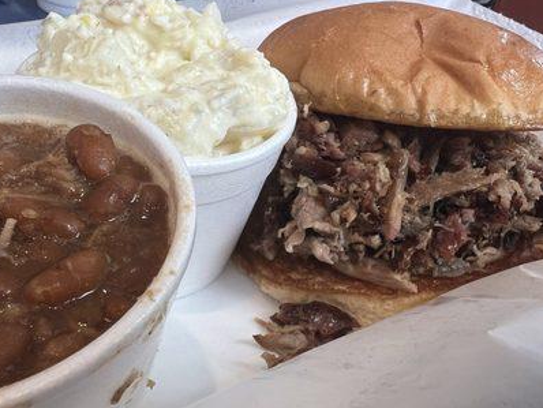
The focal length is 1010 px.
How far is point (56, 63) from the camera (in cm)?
29.4
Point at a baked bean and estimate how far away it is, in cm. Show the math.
Position in the image: (67, 279)
Opposite edges: (25, 298), (104, 261)
Size in the image = sqrt((104 - 25)^2 + (298 - 261)^2) = 87 px
Real size ≈ 1.9 cm
Distance from the camera = focal length * real size / size in the image = 1010 * 1.9 / 87 = 22.1 cm
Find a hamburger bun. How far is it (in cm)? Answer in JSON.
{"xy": [420, 70], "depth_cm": 34.0}
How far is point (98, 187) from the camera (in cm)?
23.5
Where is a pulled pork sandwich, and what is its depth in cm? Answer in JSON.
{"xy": [408, 158], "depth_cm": 33.3}
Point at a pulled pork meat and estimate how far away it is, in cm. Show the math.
Position in the image: (302, 329)
Opposite edges: (258, 344), (348, 314)
Size in the image = sqrt((348 - 258)^2 + (344 - 314)^2) = 95 px
Real size ≈ 3.0 cm
Distance from the camera = focal length * real size / size in the image = 1010 * 3.0 / 95 = 31.9 cm
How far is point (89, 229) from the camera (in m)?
0.228
